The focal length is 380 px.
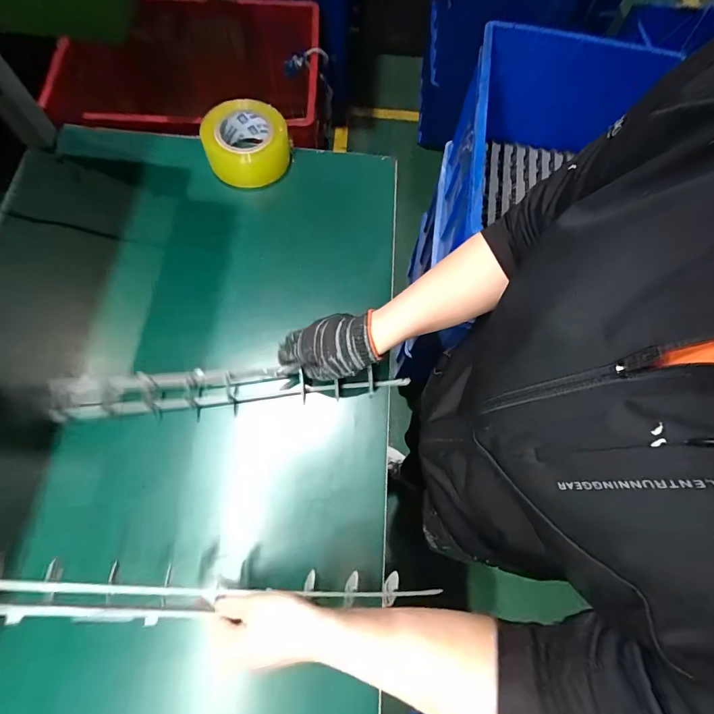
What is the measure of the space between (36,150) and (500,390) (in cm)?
79.9

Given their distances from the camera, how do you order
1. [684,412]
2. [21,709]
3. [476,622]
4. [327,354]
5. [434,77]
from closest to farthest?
[684,412], [476,622], [327,354], [21,709], [434,77]

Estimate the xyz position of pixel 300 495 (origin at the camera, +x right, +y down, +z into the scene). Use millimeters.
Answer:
(-70, 171, 474)

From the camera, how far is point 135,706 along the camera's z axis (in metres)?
0.64

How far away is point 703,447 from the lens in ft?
0.55

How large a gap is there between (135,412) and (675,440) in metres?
0.53

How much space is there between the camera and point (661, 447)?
7.14 inches

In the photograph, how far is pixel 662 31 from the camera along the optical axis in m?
1.25

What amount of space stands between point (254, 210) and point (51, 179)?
326 millimetres

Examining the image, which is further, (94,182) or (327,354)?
(94,182)

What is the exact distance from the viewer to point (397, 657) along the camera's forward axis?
317mm

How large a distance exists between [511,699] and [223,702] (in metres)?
0.68

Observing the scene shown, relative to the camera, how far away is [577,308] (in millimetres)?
229

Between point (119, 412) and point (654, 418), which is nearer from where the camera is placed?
point (654, 418)

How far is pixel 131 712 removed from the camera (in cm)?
63.6

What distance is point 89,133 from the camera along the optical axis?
64.9 cm

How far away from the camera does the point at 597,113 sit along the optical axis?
114.1cm

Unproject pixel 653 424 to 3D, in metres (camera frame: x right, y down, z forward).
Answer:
(0.143, 0.033, 0.185)

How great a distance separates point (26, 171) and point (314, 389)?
59.0cm

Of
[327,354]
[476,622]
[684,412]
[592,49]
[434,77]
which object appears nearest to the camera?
[684,412]

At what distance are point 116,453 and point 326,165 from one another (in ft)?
1.75

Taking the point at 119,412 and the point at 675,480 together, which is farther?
the point at 119,412

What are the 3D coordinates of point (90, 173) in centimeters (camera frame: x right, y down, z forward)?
(-43.6, -30.0, 62.7)
